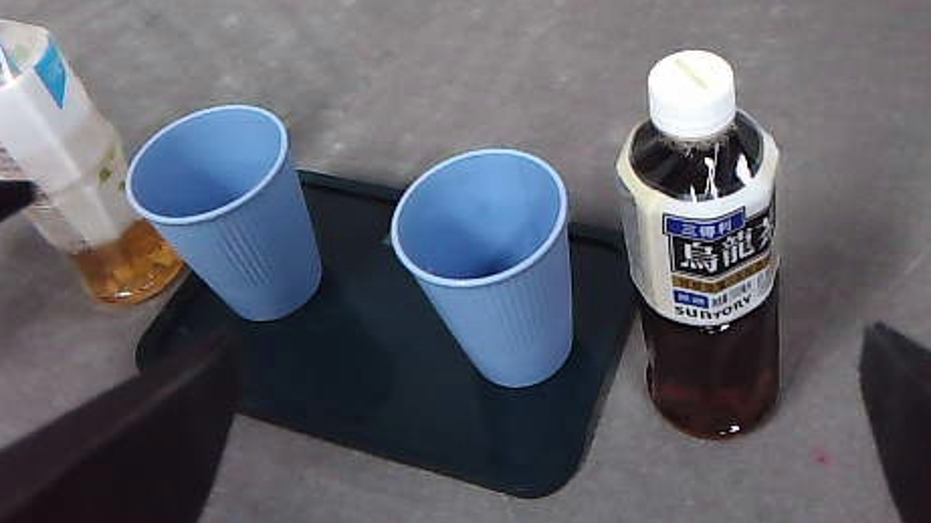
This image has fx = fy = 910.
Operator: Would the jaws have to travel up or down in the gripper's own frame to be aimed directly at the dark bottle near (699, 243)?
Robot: down
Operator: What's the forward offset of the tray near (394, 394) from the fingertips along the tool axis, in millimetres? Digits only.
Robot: 296
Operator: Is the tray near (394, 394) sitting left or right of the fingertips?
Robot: left
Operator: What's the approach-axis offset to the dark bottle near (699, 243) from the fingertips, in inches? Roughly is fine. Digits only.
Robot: 8
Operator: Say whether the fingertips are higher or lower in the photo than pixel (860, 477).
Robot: higher
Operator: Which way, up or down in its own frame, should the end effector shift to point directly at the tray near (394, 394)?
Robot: down
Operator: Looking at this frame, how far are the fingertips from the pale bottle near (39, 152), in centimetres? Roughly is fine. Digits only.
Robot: 43
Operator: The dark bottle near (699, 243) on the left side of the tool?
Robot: no
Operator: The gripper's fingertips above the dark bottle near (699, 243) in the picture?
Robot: no
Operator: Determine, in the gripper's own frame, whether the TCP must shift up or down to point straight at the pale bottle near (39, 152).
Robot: down
